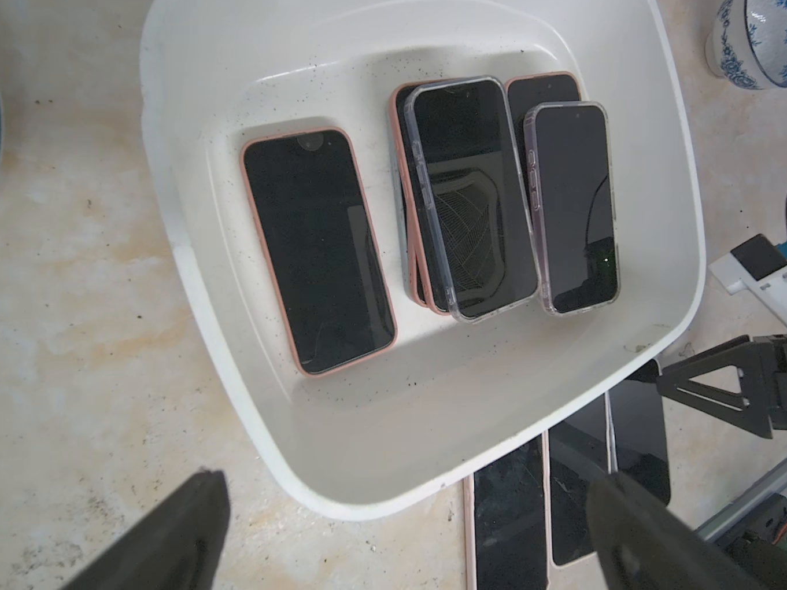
Compute the real length of the lone pink-cased phone seen at (317,250). Tell me briefly.
=> My estimate is 14.7 centimeters.
Ignore everything else; how wide is the lone pink-cased phone seen at (317,250)? Tell me briefly.
=> Somewhere near 7.2 centimeters.
What's the z-distance of the lone pink-cased phone seen at (317,250) from the camera? Tell me briefly.
=> Depth: 25.5 centimeters.
